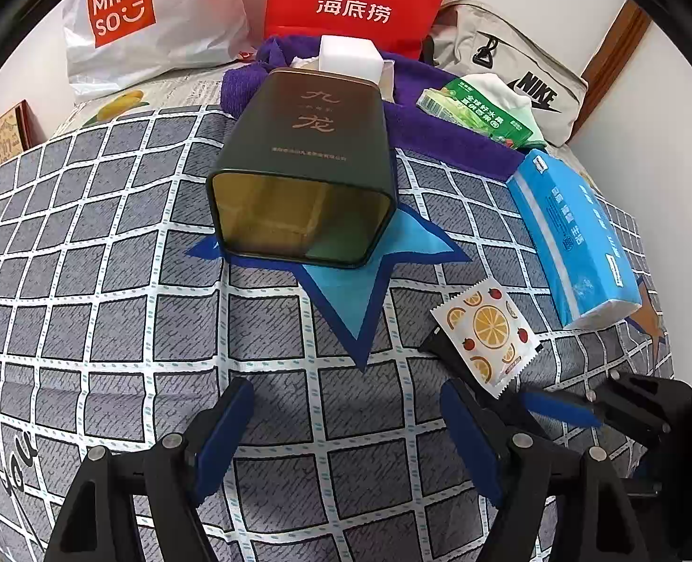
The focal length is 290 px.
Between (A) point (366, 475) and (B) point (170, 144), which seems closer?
(A) point (366, 475)

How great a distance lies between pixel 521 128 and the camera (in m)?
0.26

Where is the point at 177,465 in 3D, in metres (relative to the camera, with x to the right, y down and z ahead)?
(-0.045, 0.048, 0.056)

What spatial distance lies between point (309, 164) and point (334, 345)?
8.3 centimetres

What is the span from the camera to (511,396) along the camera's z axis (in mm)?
142

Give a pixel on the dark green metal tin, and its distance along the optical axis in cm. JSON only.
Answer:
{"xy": [304, 157], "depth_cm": 11.0}

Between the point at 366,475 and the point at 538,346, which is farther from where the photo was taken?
the point at 538,346

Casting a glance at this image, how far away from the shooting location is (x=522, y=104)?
262mm

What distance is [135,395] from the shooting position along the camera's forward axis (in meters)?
0.10

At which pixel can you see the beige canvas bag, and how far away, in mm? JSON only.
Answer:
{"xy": [535, 90], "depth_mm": 325}

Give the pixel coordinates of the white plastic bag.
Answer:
(154, 34)

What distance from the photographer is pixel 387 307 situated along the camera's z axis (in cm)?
15.1

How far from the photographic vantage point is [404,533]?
0.317 ft

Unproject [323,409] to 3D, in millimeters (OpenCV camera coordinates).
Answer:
(-10, 57, 119)

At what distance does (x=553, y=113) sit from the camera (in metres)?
0.35

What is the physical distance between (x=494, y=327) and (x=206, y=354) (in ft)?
0.52

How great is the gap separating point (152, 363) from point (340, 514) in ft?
0.36

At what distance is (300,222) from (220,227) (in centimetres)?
4.1

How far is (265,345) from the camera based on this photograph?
0.423 feet

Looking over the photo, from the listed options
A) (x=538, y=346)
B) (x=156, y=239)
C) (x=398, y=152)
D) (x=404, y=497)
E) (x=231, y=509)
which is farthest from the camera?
(x=398, y=152)
